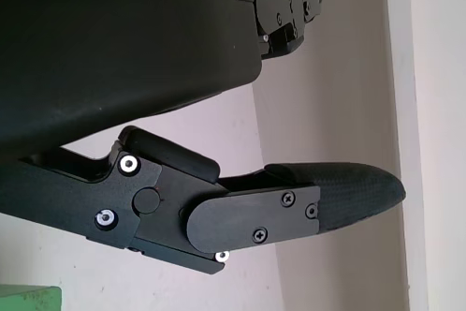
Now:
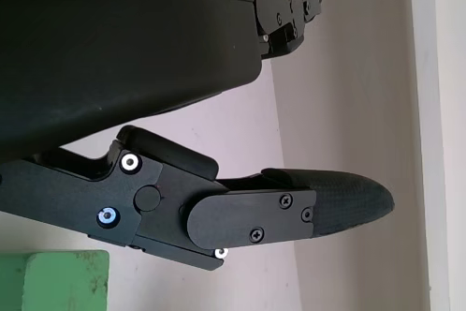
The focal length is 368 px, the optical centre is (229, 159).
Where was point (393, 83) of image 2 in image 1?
[371, 89]
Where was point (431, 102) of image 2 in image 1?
[408, 108]
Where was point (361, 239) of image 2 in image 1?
[341, 242]
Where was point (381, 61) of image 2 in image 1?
[358, 66]
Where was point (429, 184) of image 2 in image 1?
[406, 189]
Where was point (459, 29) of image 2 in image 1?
[435, 36]
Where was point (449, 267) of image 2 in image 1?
[426, 269]
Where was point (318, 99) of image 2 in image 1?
[297, 104]
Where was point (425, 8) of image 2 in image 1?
[401, 15]
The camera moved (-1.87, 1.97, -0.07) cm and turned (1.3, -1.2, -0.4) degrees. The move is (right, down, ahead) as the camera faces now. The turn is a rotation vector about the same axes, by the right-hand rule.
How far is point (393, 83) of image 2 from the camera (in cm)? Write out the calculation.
In image 1: (371, 89)
Lens distortion: small
Corrected for the turn = (371, 89) rotated by (-1.3, 1.2, 0.4) degrees = (380, 98)
Parallax in y = 98 - 83 = 15 px
Pixels from centre = 98 - 159 = -61 px
Depth = (focal length × move down - pixels from centre × move ahead) / parallax = (368 × 1.97 - (-61) × (-0.07)) / 15 = (724.96 - 4.27) / 15 = 720.69 / 15 = 48.0 cm
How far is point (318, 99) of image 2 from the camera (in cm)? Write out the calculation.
In image 1: (297, 104)
Lens distortion: small
Corrected for the turn = (297, 104) rotated by (-1.3, 1.2, 0.4) degrees = (305, 113)
Parallax in y = 113 - 99 = 14 px
Pixels from centre = 113 - 159 = -46 px
Depth = (focal length × move down - pixels from centre × move ahead) / parallax = (368 × 1.97 - (-46) × (-0.07)) / 14 = (724.96 - 3.22) / 14 = 721.74 / 14 = 51.6 cm
